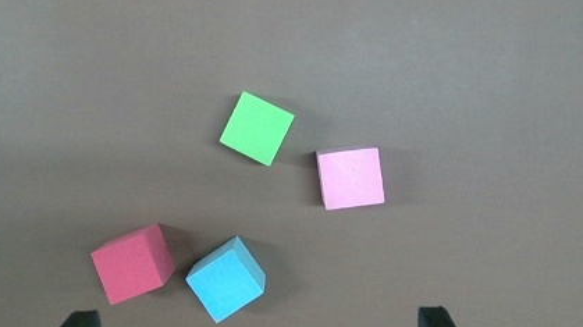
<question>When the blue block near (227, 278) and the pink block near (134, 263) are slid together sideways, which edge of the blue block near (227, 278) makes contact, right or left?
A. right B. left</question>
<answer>B</answer>
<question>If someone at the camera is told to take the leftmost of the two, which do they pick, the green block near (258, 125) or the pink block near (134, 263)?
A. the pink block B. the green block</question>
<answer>A</answer>
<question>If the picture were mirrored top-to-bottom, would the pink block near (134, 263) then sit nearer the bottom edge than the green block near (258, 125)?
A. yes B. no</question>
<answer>B</answer>
